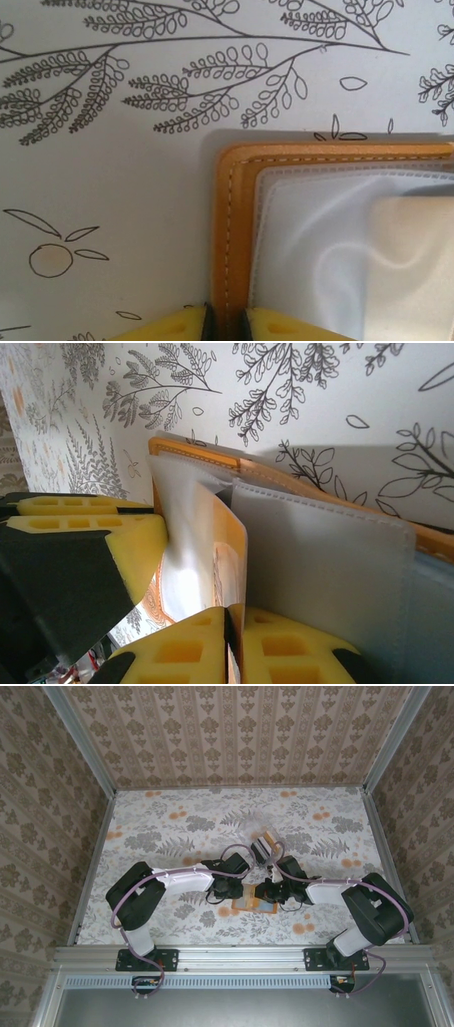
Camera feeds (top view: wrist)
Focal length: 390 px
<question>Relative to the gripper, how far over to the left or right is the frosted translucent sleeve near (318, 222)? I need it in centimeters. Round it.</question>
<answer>I'd say 2 cm right.</answer>
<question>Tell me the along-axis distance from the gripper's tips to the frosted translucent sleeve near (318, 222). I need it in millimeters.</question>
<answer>8 mm from the fingertips.</answer>
